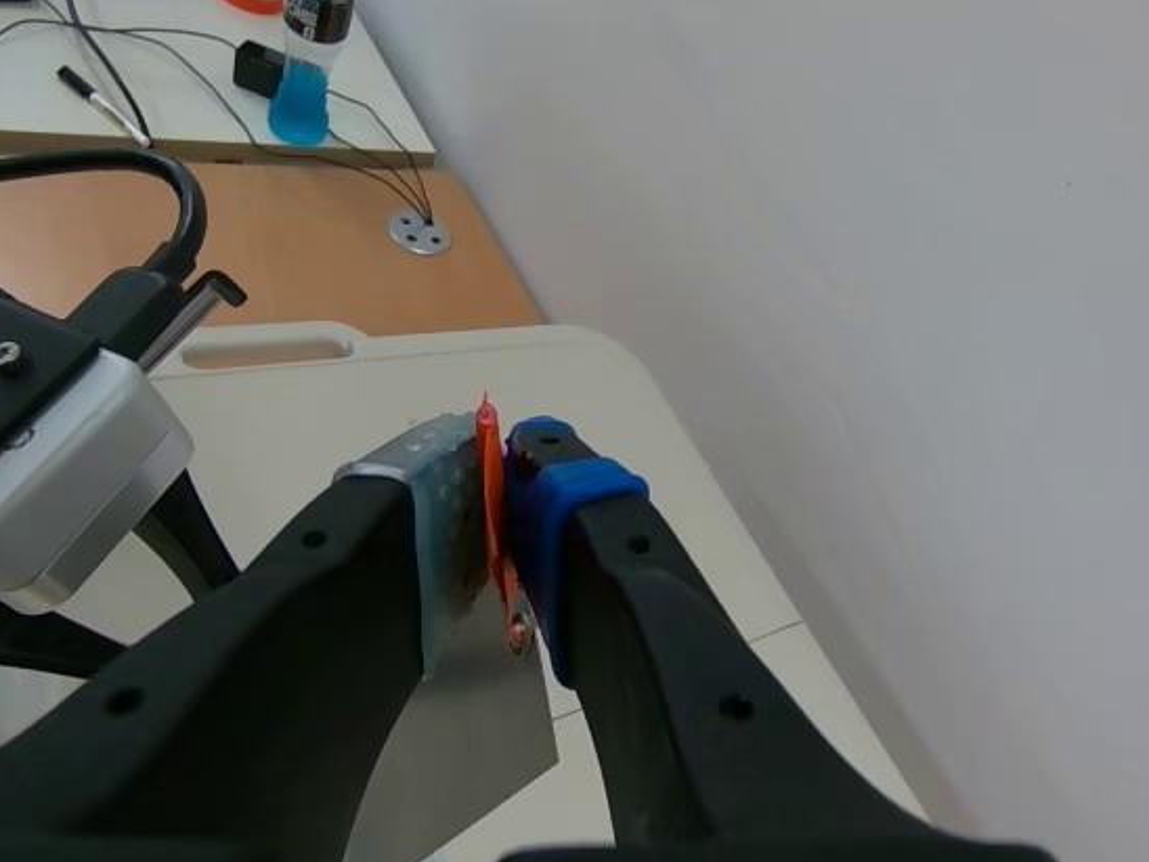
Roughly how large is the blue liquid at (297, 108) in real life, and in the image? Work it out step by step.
Actual size ≈ 9.0 cm
Endpoints: (297, 61), (297, 143)
Size in pixels = 143 - 61 = 82 px
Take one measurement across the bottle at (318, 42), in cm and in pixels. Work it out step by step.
Actual size ≈ 5.8 cm
Endpoints: (287, 36), (340, 47)
Size in pixels = √((340 - 287)² + (47 - 36)²) = 54 px
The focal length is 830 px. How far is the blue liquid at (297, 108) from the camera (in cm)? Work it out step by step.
Distance from the camera = focal length × actual size / size in pixels = 830 × 9.0 / 82 = 91.1 cm
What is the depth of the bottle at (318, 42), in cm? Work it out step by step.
Distance from the camera = focal length × actual size / size in pixels = 830 × 5.8 / 54 = 89.1 cm
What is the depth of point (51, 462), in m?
0.152
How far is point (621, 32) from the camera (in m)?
0.789
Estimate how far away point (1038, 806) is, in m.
0.575
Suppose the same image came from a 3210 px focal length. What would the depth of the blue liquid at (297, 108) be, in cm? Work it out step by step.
Distance from the camera = focal length × actual size / size in pixels = 3210 × 9.0 / 82 = 352.3 cm
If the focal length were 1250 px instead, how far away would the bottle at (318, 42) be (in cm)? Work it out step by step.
Distance from the camera = focal length × actual size / size in pixels = 1250 × 5.8 / 54 = 134.3 cm
